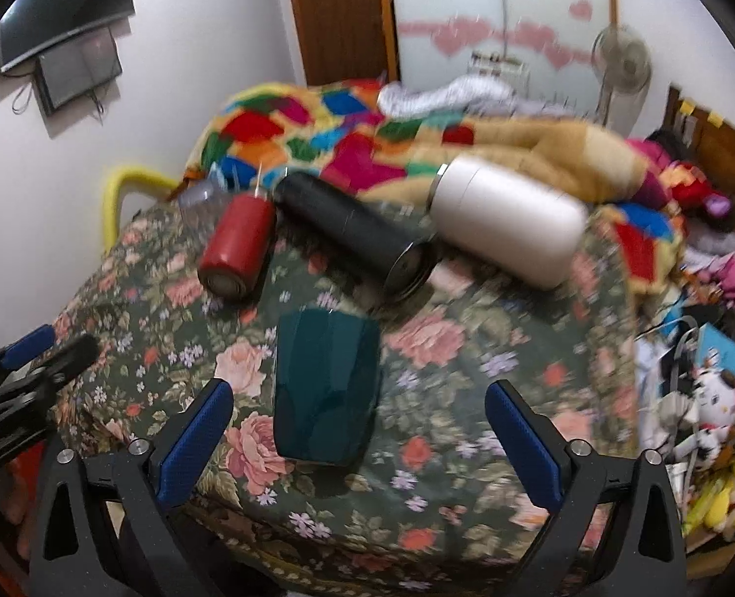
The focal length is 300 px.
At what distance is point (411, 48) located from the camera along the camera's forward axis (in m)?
1.477

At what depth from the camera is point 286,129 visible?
714 mm

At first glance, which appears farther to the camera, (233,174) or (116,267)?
(233,174)

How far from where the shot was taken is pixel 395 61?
5.114 feet

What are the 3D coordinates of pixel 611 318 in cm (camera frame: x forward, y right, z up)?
(28.2, 29.9, -2.4)

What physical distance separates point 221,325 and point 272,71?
8.503 feet

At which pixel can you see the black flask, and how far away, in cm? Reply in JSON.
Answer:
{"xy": [351, 235], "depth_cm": 24.6}

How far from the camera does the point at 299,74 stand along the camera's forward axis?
7.361ft

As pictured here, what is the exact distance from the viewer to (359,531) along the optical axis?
0.157 meters

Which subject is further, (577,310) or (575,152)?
(575,152)

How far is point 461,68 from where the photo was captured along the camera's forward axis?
1500 mm

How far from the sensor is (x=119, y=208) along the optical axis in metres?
0.997

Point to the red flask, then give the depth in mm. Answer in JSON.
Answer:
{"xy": [238, 242], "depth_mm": 265}

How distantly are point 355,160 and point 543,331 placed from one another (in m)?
0.503

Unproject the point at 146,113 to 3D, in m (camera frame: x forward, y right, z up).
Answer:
(0.983, -1.077, 0.919)

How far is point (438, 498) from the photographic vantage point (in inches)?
6.51

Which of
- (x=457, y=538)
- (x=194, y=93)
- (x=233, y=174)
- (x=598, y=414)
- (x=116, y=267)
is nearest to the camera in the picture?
(x=457, y=538)

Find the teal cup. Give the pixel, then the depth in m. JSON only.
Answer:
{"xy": [327, 387], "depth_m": 0.159}

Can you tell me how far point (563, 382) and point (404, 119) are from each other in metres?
0.768

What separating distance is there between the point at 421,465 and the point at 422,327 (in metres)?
0.112

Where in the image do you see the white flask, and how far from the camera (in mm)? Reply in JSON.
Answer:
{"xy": [508, 220], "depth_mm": 223}
